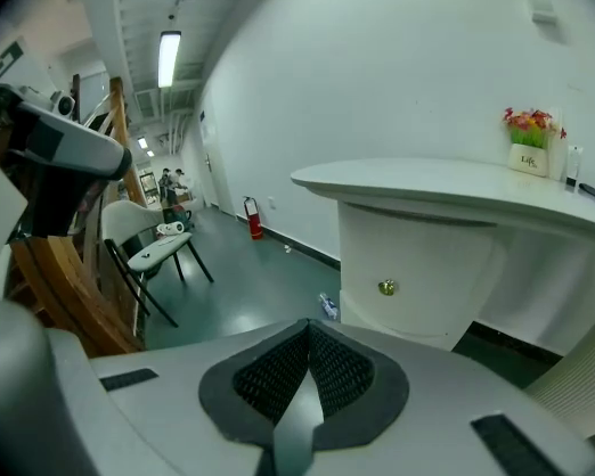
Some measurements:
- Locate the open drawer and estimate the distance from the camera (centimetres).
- No open drawer in view, so I can't say.
- What's the as-the-crow-flies distance from the small brass knob near (388,287) to the spot at pixel (185,308)? I need it in centimetres. Reply in plain English.
- I'd say 129.7 centimeters.
- Could you estimate how far the spot at pixel (249,292) is from the camera? I need it in centimetres. Reply in plain English.
- It's about 112.5 centimeters away.
- Range to the spot at pixel (189,122)? I need it in centimetres. Reply in plain English.
- It's 325.8 centimeters away.
